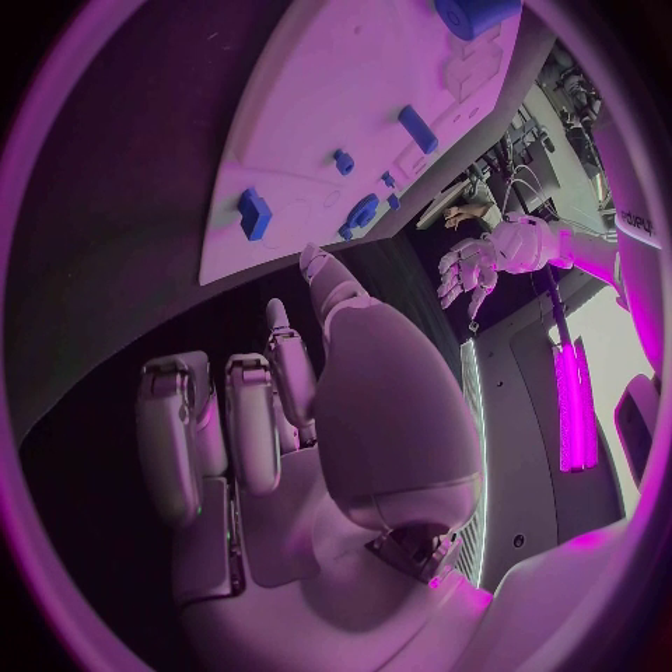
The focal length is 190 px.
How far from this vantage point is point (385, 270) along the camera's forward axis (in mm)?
1270

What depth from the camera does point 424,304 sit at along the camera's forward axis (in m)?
1.714

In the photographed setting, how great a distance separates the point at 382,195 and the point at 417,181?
139mm

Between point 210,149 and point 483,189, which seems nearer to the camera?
point 210,149

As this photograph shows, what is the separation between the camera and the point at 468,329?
2.262m

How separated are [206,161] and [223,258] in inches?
3.49

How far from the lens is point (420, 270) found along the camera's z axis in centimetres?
210.4

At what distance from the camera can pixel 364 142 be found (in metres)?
0.132

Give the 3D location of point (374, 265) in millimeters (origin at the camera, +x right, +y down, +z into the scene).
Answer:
(283, -361, 1162)

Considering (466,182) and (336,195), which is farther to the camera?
(466,182)

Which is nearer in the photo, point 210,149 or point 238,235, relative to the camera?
point 210,149

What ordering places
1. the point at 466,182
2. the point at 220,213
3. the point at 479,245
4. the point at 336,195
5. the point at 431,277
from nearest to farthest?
1. the point at 220,213
2. the point at 336,195
3. the point at 479,245
4. the point at 466,182
5. the point at 431,277

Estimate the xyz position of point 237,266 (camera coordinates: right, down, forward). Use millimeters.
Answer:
(-103, -61, 190)

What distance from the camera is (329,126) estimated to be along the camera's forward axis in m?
0.096

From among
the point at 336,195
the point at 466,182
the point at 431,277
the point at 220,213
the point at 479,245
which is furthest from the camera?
the point at 431,277

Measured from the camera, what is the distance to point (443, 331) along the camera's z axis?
1.900 metres

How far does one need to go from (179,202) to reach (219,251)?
2.44 inches

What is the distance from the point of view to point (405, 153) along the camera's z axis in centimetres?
20.2

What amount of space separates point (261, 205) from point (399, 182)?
29.1 cm

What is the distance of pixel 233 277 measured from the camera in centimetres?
21.2

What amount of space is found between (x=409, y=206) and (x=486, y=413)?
69.30 inches

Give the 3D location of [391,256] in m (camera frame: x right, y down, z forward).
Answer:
(0.506, -0.524, 1.475)

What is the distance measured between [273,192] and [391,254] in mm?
1544
